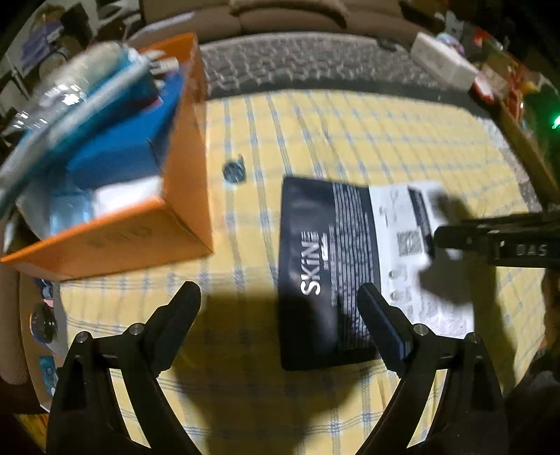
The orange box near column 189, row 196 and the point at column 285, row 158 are 11.3 cm apart.
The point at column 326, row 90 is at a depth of 26.8 cm.
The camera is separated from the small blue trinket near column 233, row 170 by 19.3 cm.
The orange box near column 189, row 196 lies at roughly 13.3 cm from the camera.
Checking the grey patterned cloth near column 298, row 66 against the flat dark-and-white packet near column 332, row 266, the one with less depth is the flat dark-and-white packet.
